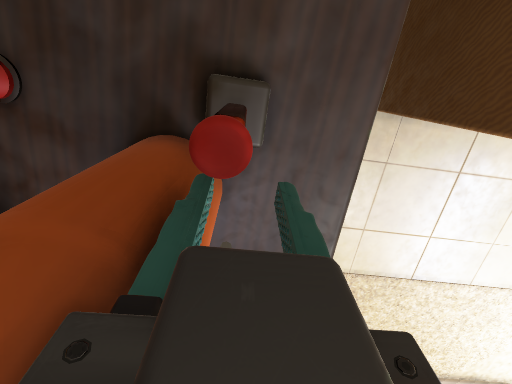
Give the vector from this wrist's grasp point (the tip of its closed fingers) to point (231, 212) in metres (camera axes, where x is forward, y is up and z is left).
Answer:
(0.126, -0.025, 0.021)

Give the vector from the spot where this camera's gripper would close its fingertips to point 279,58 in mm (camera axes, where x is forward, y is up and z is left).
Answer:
(67, 120, -28)

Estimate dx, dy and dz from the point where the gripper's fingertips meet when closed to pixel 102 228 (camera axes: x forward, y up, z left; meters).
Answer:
(-0.065, -0.016, 0.054)

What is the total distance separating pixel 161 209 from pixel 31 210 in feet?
0.172

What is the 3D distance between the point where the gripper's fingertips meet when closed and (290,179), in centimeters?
12.1

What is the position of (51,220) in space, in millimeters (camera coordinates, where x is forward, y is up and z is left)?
(98, -11, 77)

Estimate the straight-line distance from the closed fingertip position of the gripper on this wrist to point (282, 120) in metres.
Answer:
0.117

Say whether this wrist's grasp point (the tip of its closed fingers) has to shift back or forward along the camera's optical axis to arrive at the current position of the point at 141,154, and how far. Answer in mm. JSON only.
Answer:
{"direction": "forward", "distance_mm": 20}

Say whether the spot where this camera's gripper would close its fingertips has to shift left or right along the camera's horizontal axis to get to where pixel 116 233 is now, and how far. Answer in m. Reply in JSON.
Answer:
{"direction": "left", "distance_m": 0.049}

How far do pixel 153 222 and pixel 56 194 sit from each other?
0.044 meters

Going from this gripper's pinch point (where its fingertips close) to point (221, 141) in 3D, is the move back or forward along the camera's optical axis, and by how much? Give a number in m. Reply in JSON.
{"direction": "back", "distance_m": 0.067}

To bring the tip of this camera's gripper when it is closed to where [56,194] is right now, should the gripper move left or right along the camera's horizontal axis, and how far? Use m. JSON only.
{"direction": "left", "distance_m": 0.084}

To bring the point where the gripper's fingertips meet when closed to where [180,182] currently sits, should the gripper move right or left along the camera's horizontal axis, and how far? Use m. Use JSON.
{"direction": "left", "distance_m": 0.044}

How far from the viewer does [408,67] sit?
786 mm

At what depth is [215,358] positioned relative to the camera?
0.031 meters

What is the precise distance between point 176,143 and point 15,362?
0.190 metres

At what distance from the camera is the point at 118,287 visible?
0.306 ft

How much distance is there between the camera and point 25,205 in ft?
0.366

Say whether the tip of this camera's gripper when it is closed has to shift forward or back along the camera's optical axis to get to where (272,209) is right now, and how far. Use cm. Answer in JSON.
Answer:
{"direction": "forward", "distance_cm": 12.6}

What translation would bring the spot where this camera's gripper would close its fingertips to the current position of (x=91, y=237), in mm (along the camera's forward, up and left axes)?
(-71, -19, 54)
